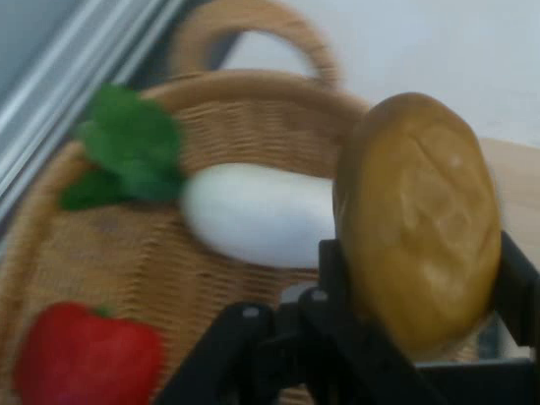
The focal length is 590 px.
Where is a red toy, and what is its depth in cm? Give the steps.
Pixel: (85, 360)
Edges: (20, 353), (164, 353)
Size in the image = 164 - 20 = 144 px
Real size: about 8.1 cm
Depth = focal length * real size / size in the image = 590 * 8.1 / 144 = 33.2 cm
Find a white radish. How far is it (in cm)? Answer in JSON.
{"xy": [256, 213], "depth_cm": 36.0}
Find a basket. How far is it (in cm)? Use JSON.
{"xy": [109, 266], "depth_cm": 39.7}
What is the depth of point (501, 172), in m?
0.397
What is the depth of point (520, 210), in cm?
38.4
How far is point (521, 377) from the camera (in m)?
0.111
